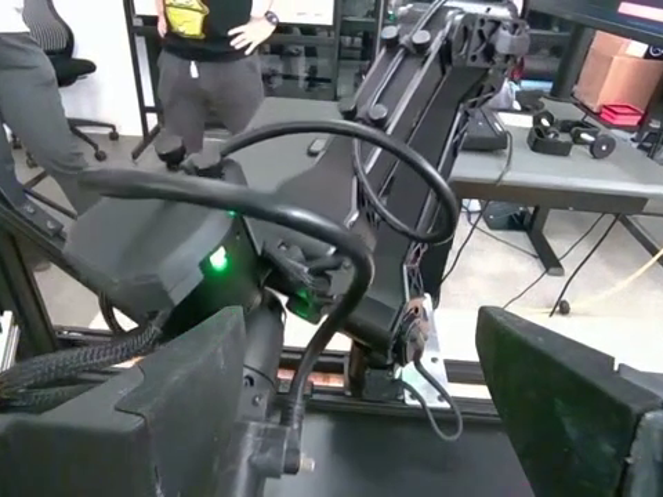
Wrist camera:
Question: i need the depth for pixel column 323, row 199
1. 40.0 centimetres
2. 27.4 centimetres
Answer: 2. 27.4 centimetres

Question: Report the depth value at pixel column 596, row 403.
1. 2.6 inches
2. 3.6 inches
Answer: 1. 2.6 inches

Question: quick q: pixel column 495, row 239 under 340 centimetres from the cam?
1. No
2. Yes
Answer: 2. Yes

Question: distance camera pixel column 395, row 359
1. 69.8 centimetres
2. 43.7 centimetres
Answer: 2. 43.7 centimetres

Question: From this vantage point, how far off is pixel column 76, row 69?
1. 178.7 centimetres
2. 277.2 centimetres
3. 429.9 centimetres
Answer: 2. 277.2 centimetres

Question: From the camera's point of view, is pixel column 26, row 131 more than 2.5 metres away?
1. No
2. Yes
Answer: 1. No

